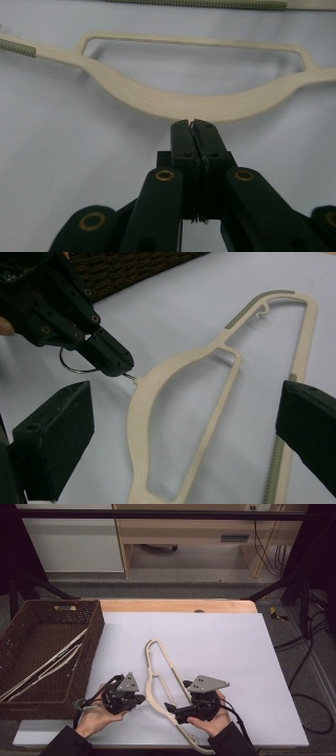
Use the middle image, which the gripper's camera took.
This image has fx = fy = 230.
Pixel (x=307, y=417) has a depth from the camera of 82 millimeters.
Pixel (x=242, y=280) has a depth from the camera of 336 millimeters.
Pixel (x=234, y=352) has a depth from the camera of 238 millimeters.
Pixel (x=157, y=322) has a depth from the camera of 290 millimeters.
